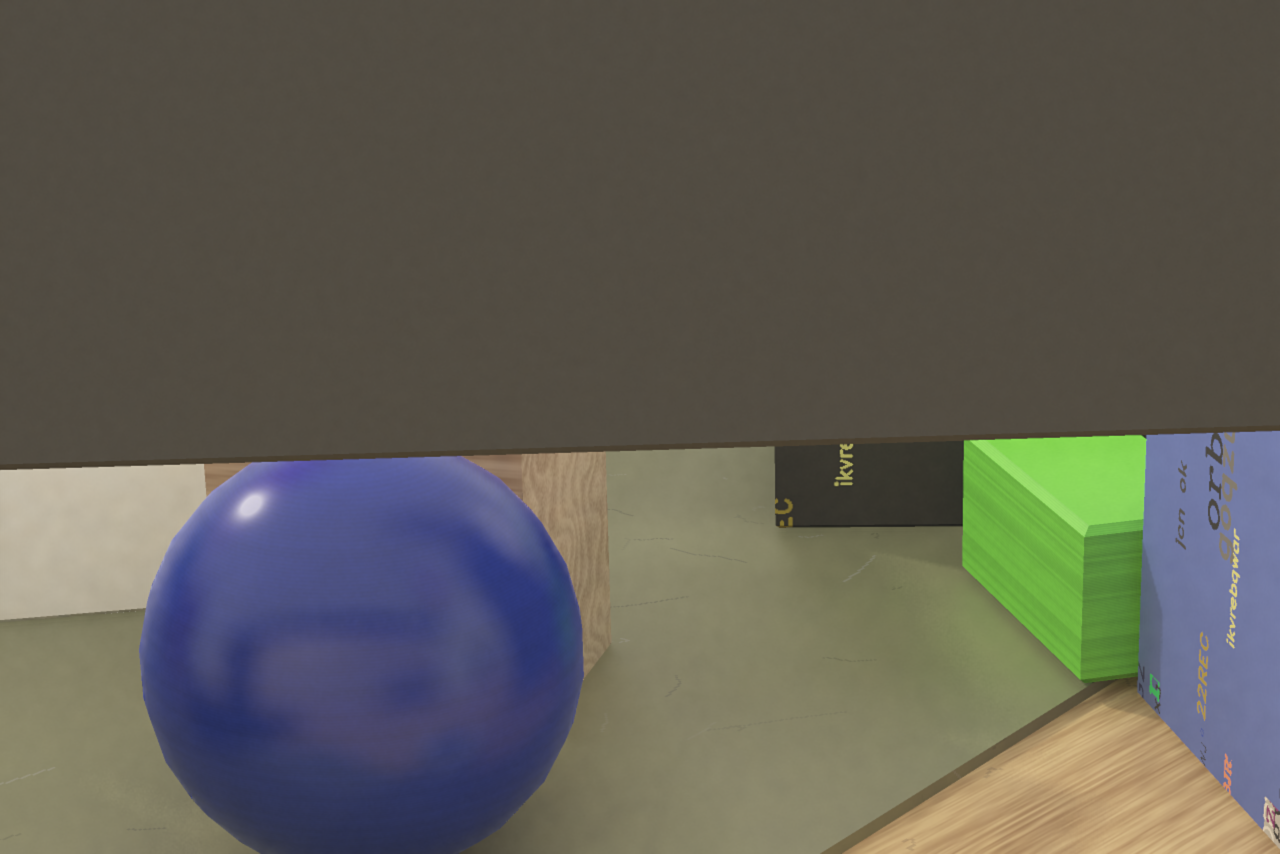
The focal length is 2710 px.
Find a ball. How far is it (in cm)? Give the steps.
Pixel: (362, 655)
Edges: (140, 664), (582, 651)
Size in pixels = √((582 - 140)² + (664 - 651)²) = 442 px
Physical size ≈ 6.5 cm
Distance = focal length · physical size / size in pixels = 2710 · 6.5 / 442 = 39.9 cm
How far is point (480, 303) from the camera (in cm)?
28.5
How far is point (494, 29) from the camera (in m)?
0.28
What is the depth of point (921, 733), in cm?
45.8
